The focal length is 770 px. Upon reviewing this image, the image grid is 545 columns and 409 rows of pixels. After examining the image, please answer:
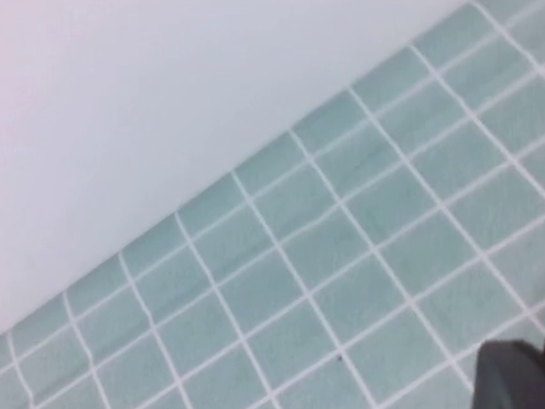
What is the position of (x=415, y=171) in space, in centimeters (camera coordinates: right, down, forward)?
(9.4, -2.1, 51.1)

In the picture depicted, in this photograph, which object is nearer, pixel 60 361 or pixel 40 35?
pixel 40 35

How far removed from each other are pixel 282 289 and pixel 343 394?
0.267 feet

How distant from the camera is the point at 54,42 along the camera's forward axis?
1.266 ft

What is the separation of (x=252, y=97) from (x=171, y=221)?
4.64 inches

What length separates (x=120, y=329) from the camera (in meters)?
0.537

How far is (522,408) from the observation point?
0.295ft

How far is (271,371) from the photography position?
0.481 m

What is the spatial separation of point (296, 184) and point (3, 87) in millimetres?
220

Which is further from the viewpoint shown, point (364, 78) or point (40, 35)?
point (364, 78)

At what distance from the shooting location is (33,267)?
0.519m

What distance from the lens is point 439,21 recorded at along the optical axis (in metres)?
0.533

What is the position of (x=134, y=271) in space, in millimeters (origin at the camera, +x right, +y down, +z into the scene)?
(-100, 49, 555)

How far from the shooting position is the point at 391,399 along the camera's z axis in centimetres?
44.6

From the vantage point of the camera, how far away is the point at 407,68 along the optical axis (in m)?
0.546

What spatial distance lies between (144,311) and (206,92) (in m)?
0.163

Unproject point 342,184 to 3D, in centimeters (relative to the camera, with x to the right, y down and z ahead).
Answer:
(4.8, -1.4, 52.7)

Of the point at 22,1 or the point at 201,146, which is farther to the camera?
the point at 201,146

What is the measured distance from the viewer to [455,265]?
1.546 feet

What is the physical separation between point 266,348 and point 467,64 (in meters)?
0.236

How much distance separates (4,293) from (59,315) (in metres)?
0.051
